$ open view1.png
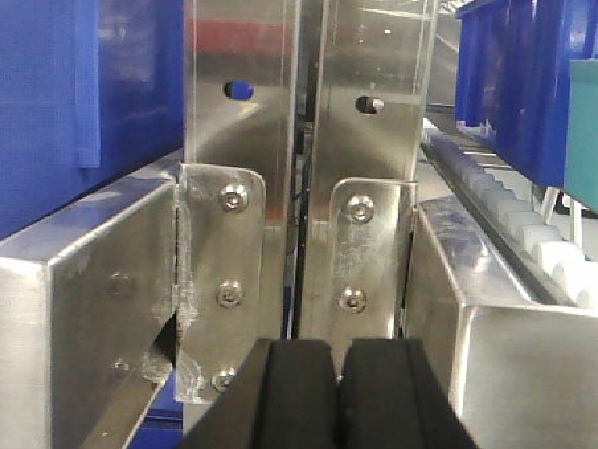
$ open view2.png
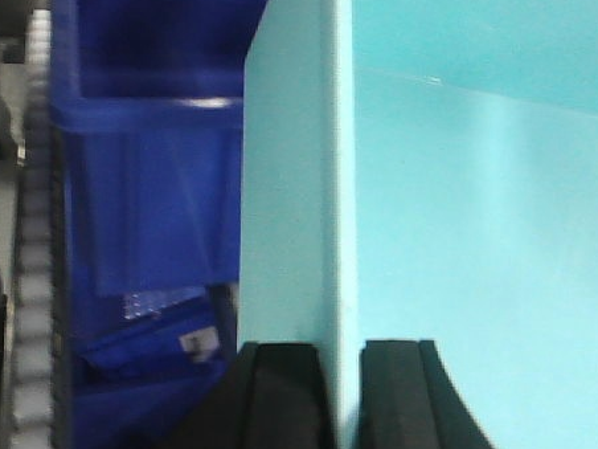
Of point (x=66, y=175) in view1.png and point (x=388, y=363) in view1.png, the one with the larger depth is point (x=66, y=175) in view1.png.
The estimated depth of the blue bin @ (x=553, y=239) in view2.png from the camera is 249 millimetres.
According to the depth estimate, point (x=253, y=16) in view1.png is 270 millimetres from the camera.
